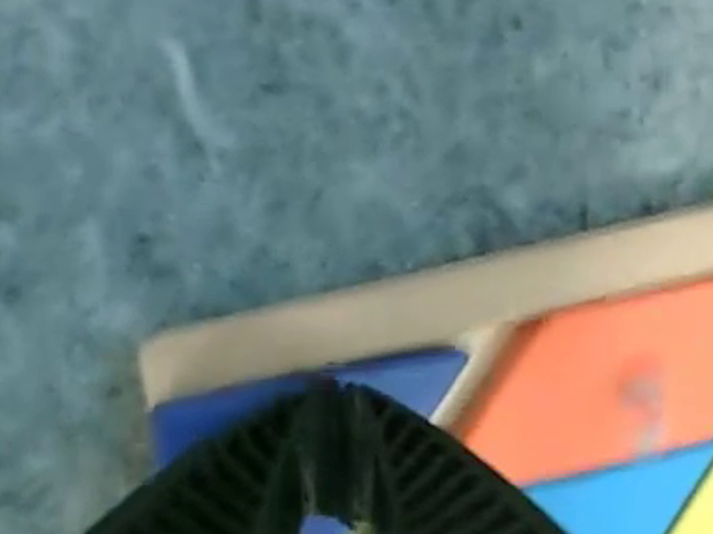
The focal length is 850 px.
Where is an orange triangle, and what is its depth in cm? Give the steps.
Position in the image: (621, 380)
Opposite edges: (633, 298), (670, 448)
Span in the image = sqrt((670 - 633)**2 + (448 - 298)**2) = 154 px
Actual span ~ 2.5 cm
Depth = focal length * actual span / span in the image = 850 * 2.5 / 154 = 13.8 cm
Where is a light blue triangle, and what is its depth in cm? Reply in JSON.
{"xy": [617, 508], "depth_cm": 13.6}
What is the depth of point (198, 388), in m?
0.12
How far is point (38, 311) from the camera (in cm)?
12.8
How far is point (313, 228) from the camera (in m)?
0.13
